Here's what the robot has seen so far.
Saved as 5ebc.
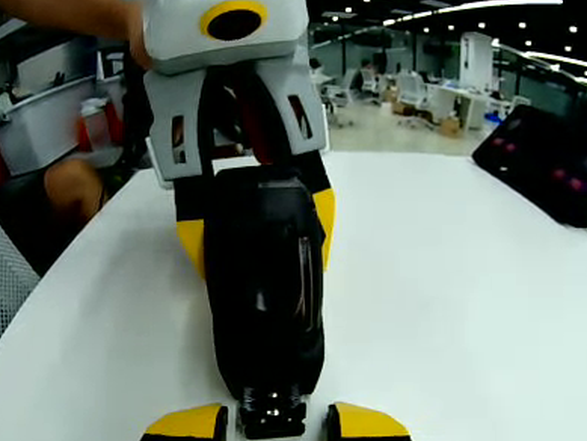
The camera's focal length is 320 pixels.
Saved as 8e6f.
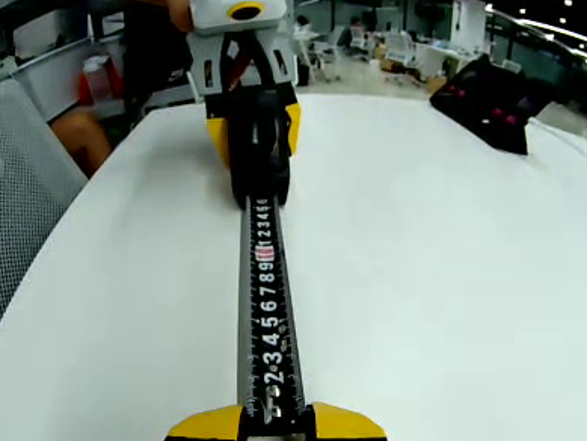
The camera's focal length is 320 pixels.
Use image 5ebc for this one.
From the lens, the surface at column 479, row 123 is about 3.601m away.
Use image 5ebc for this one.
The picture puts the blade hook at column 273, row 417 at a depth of 0.108m.
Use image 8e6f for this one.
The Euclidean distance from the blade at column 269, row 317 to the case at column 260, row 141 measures 0.127m.
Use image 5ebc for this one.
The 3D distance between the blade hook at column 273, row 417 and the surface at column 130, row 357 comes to 0.091m.
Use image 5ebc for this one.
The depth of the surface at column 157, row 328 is 0.168m.
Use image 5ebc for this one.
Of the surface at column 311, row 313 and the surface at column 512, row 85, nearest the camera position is the surface at column 311, row 313.
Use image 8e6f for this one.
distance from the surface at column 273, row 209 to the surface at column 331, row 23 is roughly 5.722m
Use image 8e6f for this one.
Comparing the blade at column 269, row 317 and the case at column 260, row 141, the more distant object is the case.
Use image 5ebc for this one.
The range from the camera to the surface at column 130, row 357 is 0.147m.
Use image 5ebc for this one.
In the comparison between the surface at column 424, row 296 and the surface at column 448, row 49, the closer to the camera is the surface at column 424, row 296.
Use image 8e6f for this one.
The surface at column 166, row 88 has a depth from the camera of 0.939m.
